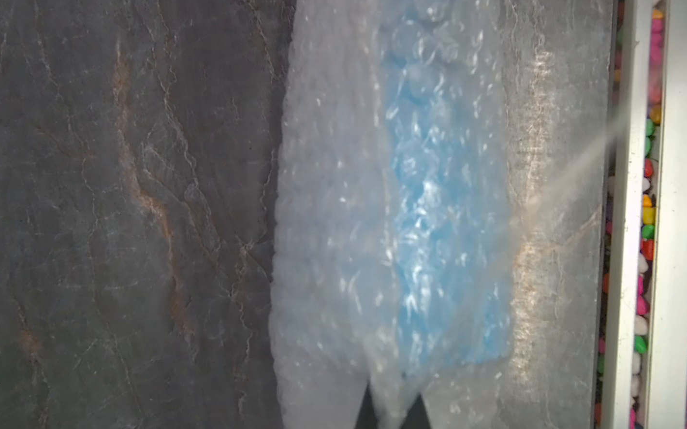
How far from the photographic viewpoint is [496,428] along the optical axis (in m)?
0.174

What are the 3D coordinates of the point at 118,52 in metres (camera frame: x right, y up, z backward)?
(-0.139, 0.095, -0.224)

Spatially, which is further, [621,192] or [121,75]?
[121,75]

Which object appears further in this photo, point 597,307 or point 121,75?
point 121,75

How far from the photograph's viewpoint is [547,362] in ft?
0.556

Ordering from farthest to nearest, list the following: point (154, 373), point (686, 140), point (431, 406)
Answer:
point (154, 373), point (686, 140), point (431, 406)

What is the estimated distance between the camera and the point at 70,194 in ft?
0.749

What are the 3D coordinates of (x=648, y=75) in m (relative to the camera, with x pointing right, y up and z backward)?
(0.175, 0.075, -0.165)

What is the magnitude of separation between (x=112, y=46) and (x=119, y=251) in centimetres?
12.1

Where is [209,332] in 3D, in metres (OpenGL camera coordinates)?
(-0.078, -0.066, -0.209)

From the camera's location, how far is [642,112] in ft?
0.542

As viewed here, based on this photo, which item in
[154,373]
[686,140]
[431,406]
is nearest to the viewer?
[431,406]

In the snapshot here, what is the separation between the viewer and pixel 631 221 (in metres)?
0.166

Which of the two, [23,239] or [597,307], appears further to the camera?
[23,239]

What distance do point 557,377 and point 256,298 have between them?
17.8cm

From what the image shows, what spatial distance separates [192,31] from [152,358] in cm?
19.0

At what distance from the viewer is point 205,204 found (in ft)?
0.691

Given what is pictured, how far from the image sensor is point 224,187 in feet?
0.683

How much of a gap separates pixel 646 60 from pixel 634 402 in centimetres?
18.5

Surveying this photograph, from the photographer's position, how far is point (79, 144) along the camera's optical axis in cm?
22.8

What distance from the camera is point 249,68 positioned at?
20.6cm

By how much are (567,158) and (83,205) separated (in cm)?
29.3

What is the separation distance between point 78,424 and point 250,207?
0.166 meters
